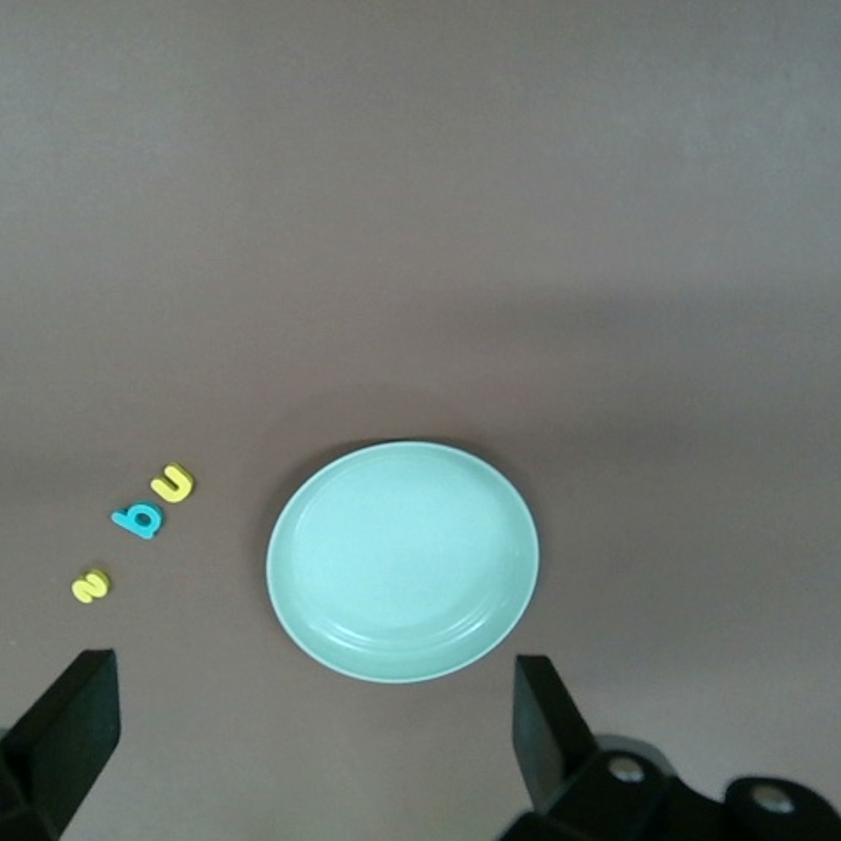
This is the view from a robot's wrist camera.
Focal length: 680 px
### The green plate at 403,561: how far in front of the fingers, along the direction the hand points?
0.345 m ahead.

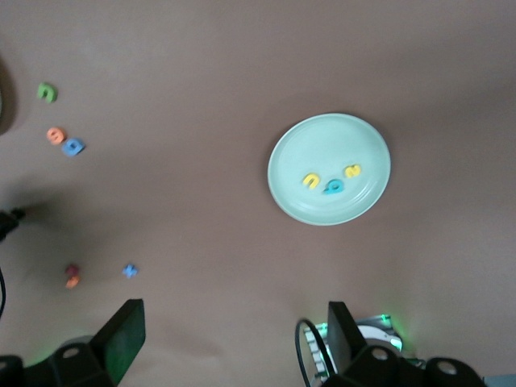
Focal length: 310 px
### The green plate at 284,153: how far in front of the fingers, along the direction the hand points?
0.370 m ahead.

